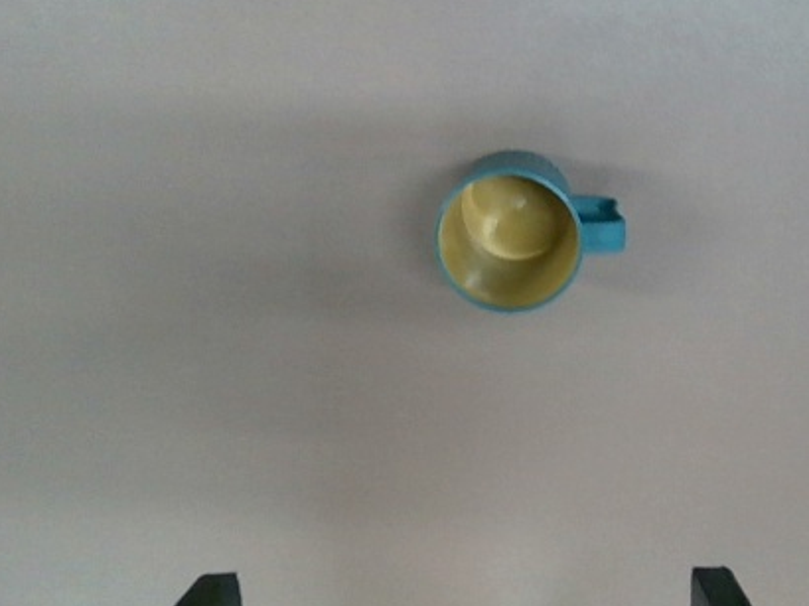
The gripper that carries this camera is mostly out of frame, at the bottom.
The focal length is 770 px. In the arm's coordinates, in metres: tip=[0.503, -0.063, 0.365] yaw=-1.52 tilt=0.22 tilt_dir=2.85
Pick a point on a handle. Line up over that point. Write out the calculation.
Handle: pixel (602, 222)
Going straight down, the gripper lands at: (537, 221)
Gap right in the picture ≈ 0.041 m
Gap up in the picture ≈ 0.011 m
Picture right, in the arm's axes = (cos(yaw), sin(yaw)) = (cos(-1.52), sin(-1.52)) = (0.051, -0.999)
Picture up, in the arm's axes = (-sin(yaw), cos(yaw)) = (0.999, 0.051)
Move = gap right * picture right + gap up * picture up = 0.041 * (0.051, -0.999) + 0.011 * (0.999, 0.051) = (0.013, -0.040) m
Target = tip + move = (0.503, -0.063) + (0.013, -0.040) = (0.516, -0.103) m
Distance to move = sqrt(0.013^2 + (-0.040)^2) = 0.042 m
Lined up already (within 0.02 m)? 0.042 >= 0.02, so no
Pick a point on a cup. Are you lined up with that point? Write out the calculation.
Cup: pixel (515, 233)
Going straight down, the gripper lands at: (537, 221)
Gap right in the picture ≈ -0.014 m
Gap up in the picture ≈ -0.008 m
Picture right, in the arm's axes = (cos(yaw), sin(yaw)) = (cos(-1.52), sin(-1.52)) = (0.051, -0.999)
Picture up, in the arm's axes = (-sin(yaw), cos(yaw)) = (0.999, 0.051)
Move = gap right * picture right + gap up * picture up = -0.014 * (0.051, -0.999) + (-0.008) * (0.999, 0.051) = (-0.009, 0.014) m
Target = tip + move = (0.503, -0.063) + (-0.009, 0.014) = (0.494, -0.049) m
Distance to move = sqrt((-0.009)^2 + 0.014^2) = 0.017 m
Lined up (within 0.02 m)? 0.017 < 0.02, so yes
